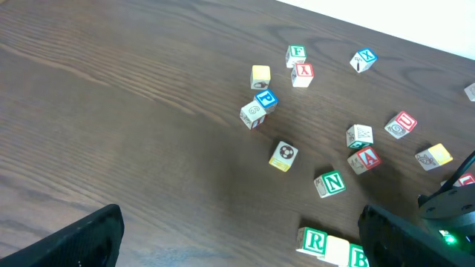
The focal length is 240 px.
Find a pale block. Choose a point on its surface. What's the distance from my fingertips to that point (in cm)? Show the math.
Where the fingertips would meet: at (236, 219), depth ~ 9.5 cm
Pale block: at (286, 152), depth ~ 35.7 cm
Ahead = object depth - fingertip depth = 35.7 - 9.5 = 26.2 cm
Right of the fingertips ~ 7.0 cm
Down from the fingertips ~ -0.6 cm
Straight-line distance = sqrt(ahead**2 + right**2 + down**2) = sqrt(26.2**2 + 7.0**2 + (-0.6)**2) = 27.1 cm
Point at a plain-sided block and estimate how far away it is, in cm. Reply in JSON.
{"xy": [358, 133], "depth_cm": 38.2}
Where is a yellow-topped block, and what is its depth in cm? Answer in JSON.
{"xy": [438, 150], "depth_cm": 38.0}
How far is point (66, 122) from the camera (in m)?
0.380
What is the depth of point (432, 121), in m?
0.444
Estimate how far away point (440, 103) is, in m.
0.464
